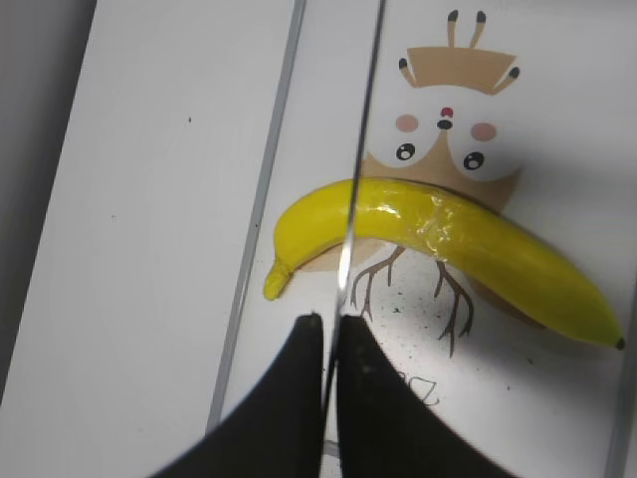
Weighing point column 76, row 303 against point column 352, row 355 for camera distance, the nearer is point column 352, row 355.
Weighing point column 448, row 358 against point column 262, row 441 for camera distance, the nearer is point column 262, row 441.
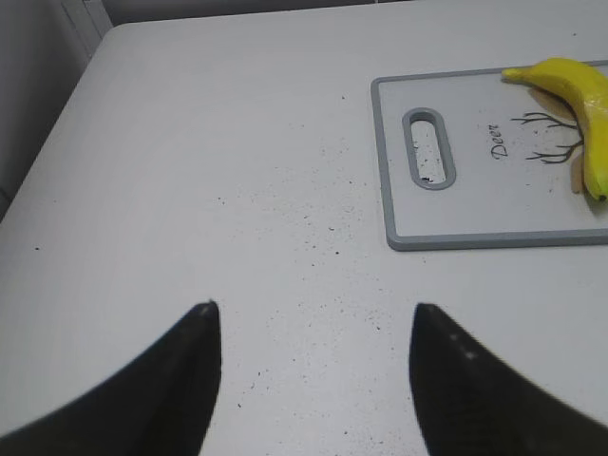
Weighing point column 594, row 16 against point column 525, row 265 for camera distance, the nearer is point column 525, row 265.
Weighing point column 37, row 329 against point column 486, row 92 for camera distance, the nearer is point column 37, row 329.
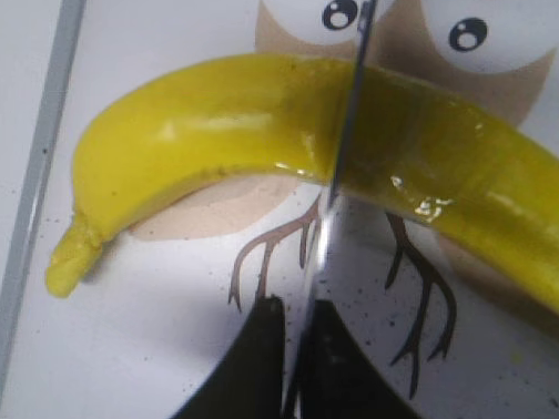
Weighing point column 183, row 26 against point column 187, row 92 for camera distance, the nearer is point column 187, row 92.
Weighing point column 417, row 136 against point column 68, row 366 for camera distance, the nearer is point column 417, row 136.
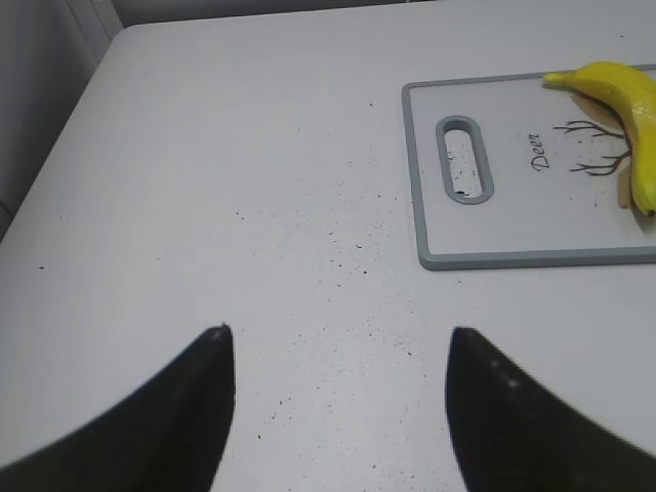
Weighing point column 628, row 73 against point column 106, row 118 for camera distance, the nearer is point column 628, row 73.
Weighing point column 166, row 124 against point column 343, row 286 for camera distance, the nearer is point column 343, row 286.
